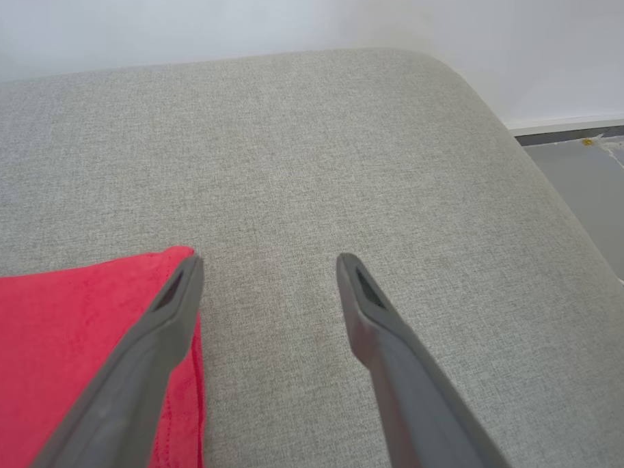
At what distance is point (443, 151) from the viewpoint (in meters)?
0.266

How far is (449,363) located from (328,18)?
431mm

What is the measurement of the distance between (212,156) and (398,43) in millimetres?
390

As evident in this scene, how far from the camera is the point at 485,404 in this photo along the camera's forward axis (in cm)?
16.6

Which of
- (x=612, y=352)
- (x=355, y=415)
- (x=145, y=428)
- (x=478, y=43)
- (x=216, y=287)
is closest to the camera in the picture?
(x=145, y=428)

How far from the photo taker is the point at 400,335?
0.075m

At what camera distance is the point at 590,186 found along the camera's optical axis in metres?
0.771

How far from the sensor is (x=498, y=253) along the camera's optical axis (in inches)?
8.65

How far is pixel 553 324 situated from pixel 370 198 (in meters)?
0.129

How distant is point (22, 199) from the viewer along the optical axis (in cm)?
18.4

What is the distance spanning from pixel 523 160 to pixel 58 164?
34.0cm

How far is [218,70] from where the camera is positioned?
28.7cm

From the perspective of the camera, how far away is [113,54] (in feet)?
1.292

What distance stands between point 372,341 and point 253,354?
0.096 m

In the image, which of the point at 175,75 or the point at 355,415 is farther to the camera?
the point at 175,75

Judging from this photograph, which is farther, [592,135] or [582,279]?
[592,135]

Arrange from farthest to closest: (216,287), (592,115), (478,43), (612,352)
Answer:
(592,115), (478,43), (612,352), (216,287)

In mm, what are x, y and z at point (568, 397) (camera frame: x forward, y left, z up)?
(177, -134, -86)

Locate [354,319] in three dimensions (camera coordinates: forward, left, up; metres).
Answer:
(0.088, -0.011, -0.022)

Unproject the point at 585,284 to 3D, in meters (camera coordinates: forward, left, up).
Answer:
(0.220, -0.172, -0.032)

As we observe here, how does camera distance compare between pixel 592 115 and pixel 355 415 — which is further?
pixel 592 115

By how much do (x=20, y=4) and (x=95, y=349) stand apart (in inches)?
15.91

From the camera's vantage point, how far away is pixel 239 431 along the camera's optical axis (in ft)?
0.460
